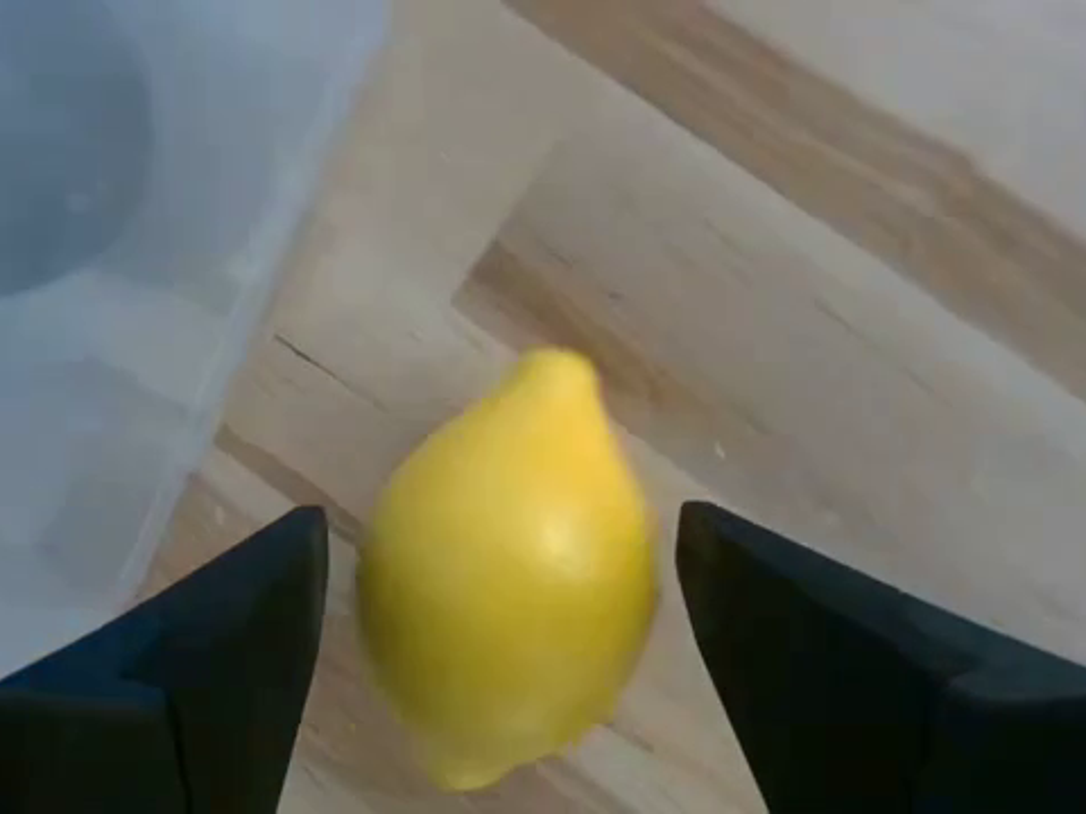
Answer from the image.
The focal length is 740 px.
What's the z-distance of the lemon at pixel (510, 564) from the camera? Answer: about 3.7 inches
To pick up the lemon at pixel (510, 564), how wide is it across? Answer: about 1.7 inches
